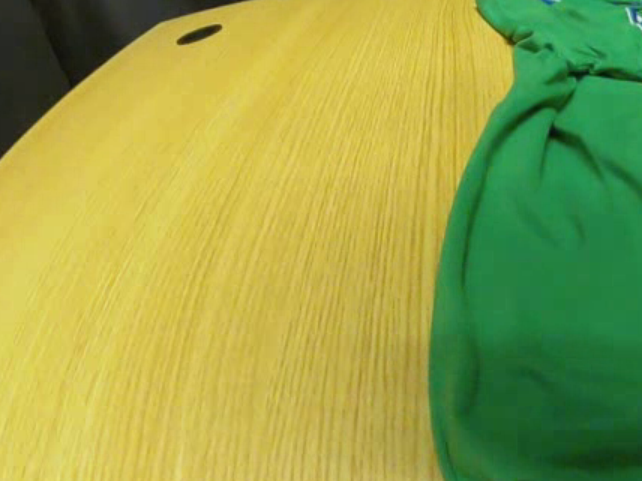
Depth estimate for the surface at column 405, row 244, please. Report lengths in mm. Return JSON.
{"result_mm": 194}
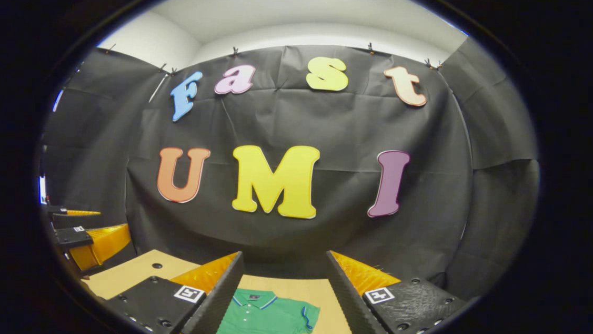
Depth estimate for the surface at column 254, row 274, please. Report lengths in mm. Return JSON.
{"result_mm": 621}
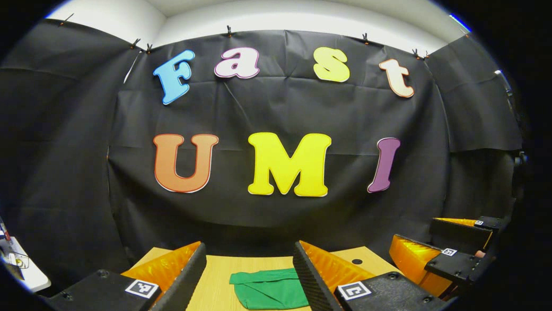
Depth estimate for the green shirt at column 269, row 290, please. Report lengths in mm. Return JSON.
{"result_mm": 391}
